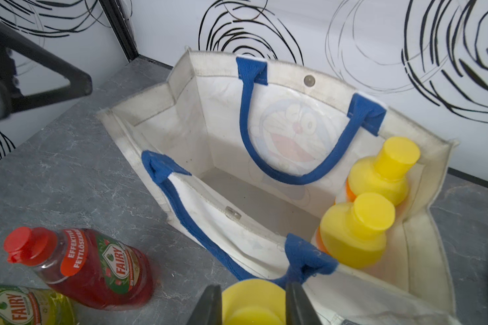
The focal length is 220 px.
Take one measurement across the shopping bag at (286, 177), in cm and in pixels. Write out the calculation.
Physical span ≈ 29.2 cm
Opposite edges: (135, 94), (448, 267)
Span in the image = √((448 - 135)² + (267 - 94)²) = 358 px
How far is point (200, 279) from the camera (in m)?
0.357
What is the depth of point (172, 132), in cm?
28.2
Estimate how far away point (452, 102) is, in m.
0.400
